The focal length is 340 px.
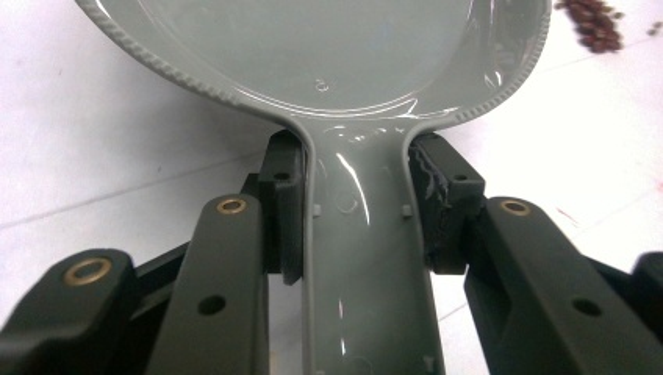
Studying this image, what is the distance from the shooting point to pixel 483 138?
178mm

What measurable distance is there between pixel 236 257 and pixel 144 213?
8.1 centimetres

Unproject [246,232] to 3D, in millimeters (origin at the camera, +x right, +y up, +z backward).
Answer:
(-17, -9, -67)

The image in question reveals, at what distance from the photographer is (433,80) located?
133 millimetres

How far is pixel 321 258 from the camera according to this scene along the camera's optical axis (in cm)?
8.5

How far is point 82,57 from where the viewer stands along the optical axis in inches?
5.64

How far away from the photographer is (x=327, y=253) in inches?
3.38

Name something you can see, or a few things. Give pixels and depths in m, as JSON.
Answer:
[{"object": "grey handle", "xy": [363, 258], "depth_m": 0.086}]

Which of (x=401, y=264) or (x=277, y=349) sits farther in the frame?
(x=277, y=349)

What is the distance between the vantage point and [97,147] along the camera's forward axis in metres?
0.13

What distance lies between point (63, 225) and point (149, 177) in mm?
31

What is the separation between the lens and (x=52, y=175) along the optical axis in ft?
0.40

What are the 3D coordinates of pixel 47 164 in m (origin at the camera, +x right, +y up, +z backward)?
(-0.103, 0.008, -0.122)

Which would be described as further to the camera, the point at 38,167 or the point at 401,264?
the point at 38,167

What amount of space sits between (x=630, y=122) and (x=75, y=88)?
300 mm

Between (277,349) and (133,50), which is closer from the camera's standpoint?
(133,50)

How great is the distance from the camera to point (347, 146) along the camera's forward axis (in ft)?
0.33

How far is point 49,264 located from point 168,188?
0.142ft
